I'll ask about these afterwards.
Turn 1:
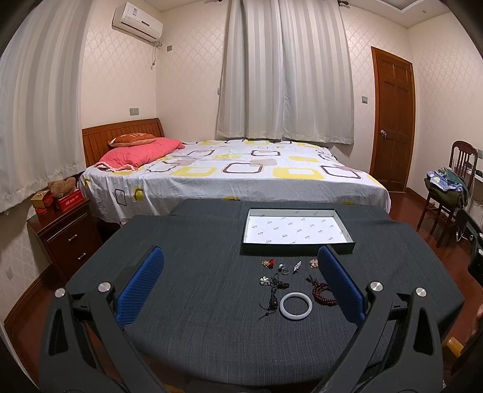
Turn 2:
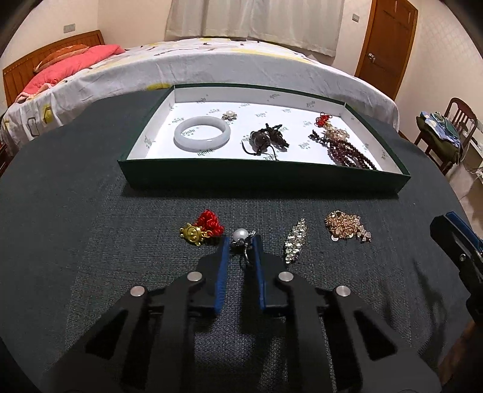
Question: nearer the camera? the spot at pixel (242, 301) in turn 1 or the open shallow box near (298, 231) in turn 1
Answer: spot at pixel (242, 301) in turn 1

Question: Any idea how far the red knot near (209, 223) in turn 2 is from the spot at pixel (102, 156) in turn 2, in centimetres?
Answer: 17.8

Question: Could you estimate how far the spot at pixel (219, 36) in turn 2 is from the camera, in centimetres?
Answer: 123.1

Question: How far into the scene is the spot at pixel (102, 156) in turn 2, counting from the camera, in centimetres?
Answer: 18.3

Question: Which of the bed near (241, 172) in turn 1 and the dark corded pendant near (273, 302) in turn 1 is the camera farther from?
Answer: bed

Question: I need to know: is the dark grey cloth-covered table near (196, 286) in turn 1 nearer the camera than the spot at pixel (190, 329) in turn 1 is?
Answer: nope

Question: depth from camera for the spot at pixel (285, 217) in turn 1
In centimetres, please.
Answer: 65.9

